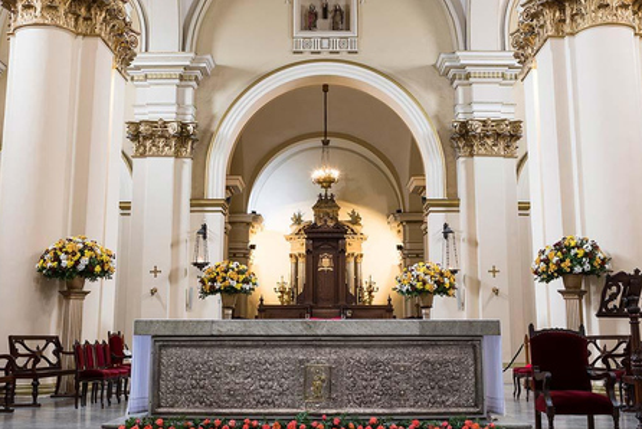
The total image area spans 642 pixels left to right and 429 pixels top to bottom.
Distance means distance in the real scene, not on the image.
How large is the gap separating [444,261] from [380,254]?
1020 centimetres

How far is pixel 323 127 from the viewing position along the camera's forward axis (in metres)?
25.9

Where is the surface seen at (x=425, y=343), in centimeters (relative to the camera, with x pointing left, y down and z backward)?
(-88, 109, -705)

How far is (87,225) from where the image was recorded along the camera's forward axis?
9631mm

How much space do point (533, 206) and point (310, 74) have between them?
292 inches

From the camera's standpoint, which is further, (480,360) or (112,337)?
(112,337)

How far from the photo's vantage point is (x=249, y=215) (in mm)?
25394

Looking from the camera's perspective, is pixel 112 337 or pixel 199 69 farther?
pixel 199 69

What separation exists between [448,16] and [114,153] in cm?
774

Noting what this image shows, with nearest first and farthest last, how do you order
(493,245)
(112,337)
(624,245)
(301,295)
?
(624,245)
(112,337)
(493,245)
(301,295)

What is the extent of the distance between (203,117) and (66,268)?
8325 mm

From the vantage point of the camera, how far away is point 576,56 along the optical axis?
924 centimetres

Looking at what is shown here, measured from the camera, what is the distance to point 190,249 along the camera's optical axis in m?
15.9

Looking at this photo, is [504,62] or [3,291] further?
[504,62]

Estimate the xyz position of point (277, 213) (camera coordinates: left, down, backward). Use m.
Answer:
(1.43, -0.03, -26.85)

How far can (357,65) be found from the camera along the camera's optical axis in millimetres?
16880

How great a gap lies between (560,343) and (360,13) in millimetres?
12414

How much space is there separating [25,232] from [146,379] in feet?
9.24

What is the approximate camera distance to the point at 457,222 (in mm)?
16581

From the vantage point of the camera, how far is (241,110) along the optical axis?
16696 millimetres

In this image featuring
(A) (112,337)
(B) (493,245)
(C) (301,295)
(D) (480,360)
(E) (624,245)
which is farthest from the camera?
(C) (301,295)

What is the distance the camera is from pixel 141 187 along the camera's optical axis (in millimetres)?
15817

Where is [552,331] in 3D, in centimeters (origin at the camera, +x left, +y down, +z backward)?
(-161, 81, -579)
